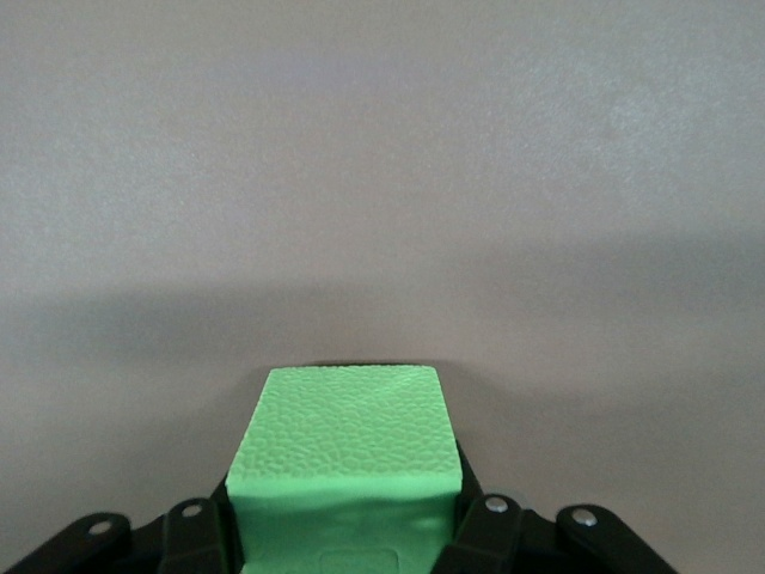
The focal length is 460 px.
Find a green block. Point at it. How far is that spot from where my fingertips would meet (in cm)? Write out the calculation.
Where the fingertips would meet: at (355, 457), depth ~ 16.4 cm
Green block: at (343, 483), depth ~ 11.4 cm
Forward = object depth - fingertip depth = 11.4 - 16.4 = -5.0 cm
Right of the fingertips ~ 0.0 cm
Down from the fingertips ~ -1.2 cm
Distance = sqrt(forward**2 + right**2 + down**2) = sqrt((-5.0)**2 + 0.0**2 + (-1.2)**2) = 5.1 cm
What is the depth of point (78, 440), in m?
0.191
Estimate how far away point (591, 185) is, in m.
0.168
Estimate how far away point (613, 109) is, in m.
0.162
